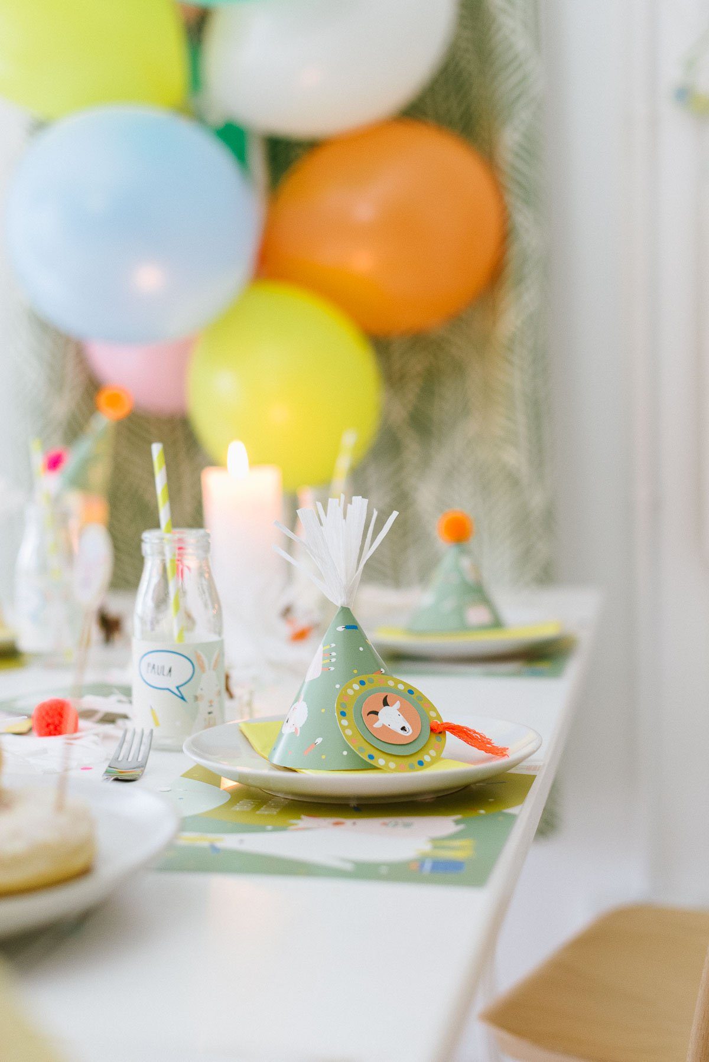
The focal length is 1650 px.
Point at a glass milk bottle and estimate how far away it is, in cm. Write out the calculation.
Position in the image: (174, 660)
Opposite edges: (178, 530), (178, 749)
Size in pixels = 749 - 530 = 219 px
Actual size ≈ 15.2 cm
Depth = focal length × actual size / size in pixels = 1650 × 15.2 / 219 = 114.5 cm
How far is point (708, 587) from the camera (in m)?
2.317
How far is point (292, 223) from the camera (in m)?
2.084
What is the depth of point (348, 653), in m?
1.022
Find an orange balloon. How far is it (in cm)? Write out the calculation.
Position in the image: (388, 226)
Opposite edges: (267, 231), (505, 220)
Size in pixels = √((505 - 267)² + (231 - 220)²) = 238 px
Actual size ≈ 29.6 cm
Depth = focal length × actual size / size in pixels = 1650 × 29.6 / 238 = 205.2 cm
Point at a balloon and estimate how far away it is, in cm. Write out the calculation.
Position in the image: (131, 225)
Opposite edges: (7, 202), (254, 248)
Size in pixels = √((254 - 7)² + (248 - 202)²) = 251 px
Actual size ≈ 28.0 cm
Depth = focal length × actual size / size in pixels = 1650 × 28.0 / 251 = 184.1 cm
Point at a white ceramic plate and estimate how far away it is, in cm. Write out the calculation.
Position in the image: (359, 783)
Opposite edges: (187, 754), (538, 748)
Size in pixels = √((538 - 187)² + (754 - 748)²) = 351 px
Actual size ≈ 20.6 cm
Depth = focal length × actual size / size in pixels = 1650 × 20.6 / 351 = 96.8 cm
